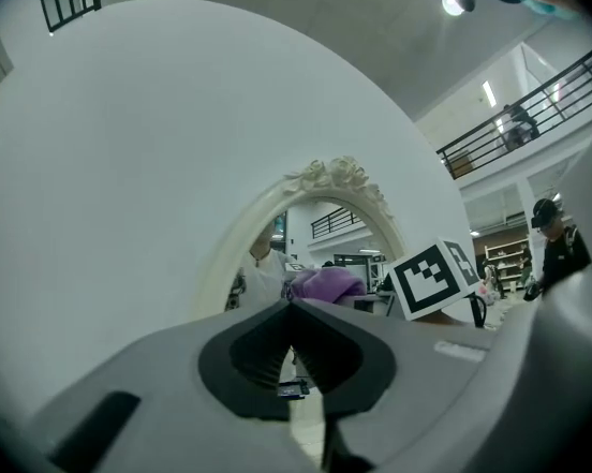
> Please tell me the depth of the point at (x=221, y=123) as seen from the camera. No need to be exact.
about 26 cm
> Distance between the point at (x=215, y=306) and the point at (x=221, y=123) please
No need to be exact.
about 33 cm
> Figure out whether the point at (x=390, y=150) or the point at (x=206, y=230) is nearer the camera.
the point at (x=206, y=230)
